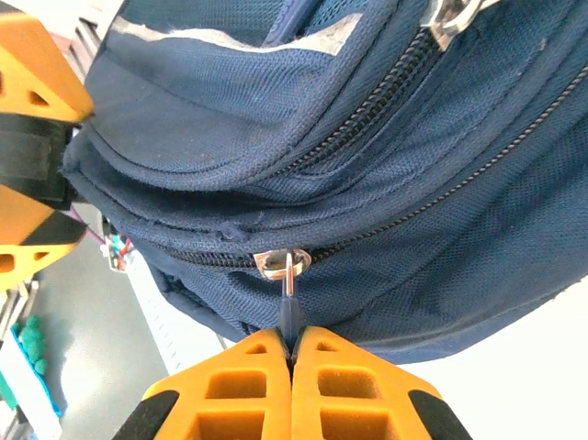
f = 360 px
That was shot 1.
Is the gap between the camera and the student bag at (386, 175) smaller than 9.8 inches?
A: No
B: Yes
B
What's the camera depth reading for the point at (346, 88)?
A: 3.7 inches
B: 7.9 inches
A
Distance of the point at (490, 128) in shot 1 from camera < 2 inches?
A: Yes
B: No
B
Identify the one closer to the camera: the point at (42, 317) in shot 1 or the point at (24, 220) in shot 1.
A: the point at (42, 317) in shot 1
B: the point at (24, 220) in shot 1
B
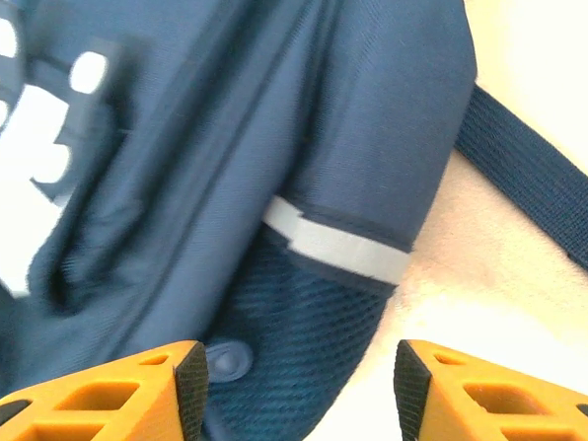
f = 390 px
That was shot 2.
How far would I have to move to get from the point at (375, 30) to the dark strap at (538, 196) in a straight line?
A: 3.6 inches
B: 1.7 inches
A
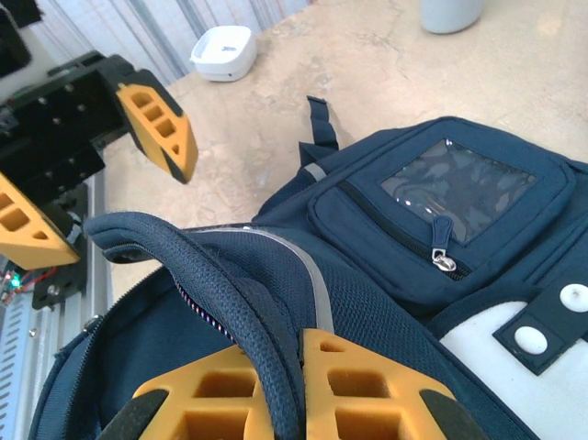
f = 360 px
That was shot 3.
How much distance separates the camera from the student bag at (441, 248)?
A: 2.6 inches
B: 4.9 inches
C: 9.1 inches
C
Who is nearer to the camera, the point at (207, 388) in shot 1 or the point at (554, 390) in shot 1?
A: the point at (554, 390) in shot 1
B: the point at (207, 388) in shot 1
B
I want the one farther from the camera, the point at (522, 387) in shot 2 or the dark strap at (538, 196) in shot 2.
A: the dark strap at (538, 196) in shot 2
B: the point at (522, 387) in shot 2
A
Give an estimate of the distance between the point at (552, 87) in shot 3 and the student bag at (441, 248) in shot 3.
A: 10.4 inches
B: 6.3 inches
A
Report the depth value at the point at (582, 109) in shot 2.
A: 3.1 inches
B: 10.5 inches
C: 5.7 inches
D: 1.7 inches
C
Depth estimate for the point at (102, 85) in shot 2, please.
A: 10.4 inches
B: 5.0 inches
B
